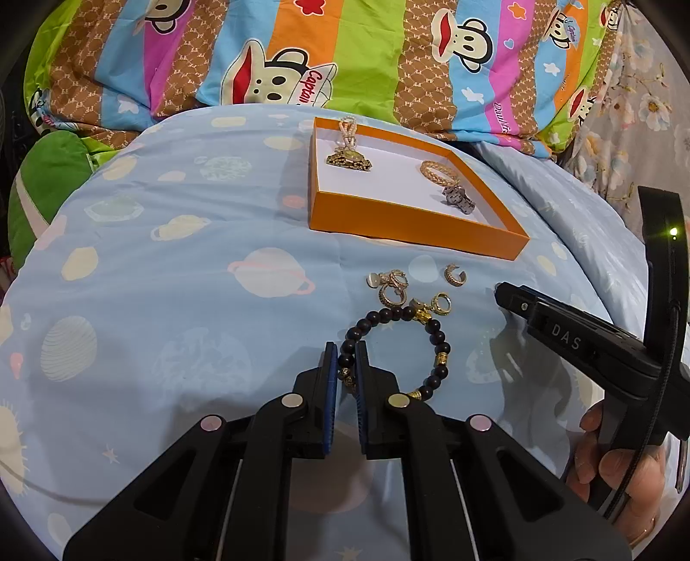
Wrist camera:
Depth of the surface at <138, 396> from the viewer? Roughly 0.085 metres.
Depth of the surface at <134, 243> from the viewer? Roughly 0.139 metres.
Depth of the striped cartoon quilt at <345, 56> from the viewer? Roughly 0.385 metres.
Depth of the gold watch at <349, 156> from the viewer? Roughly 0.261 metres.
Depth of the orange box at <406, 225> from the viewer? Roughly 0.185 metres.
